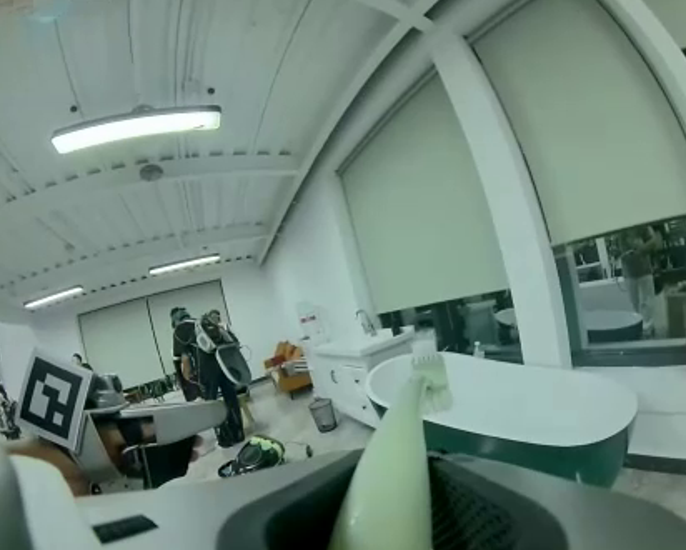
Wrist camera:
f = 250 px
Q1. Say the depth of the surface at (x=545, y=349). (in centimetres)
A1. 93.7 centimetres

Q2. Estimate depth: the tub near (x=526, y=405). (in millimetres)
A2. 929 millimetres

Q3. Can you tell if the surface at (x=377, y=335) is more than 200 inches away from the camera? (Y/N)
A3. N

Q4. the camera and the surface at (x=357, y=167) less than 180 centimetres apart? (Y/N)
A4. N

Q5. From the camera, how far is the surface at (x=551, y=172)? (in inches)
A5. 38.2 inches

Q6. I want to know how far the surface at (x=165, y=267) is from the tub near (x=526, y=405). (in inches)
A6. 194.3 inches

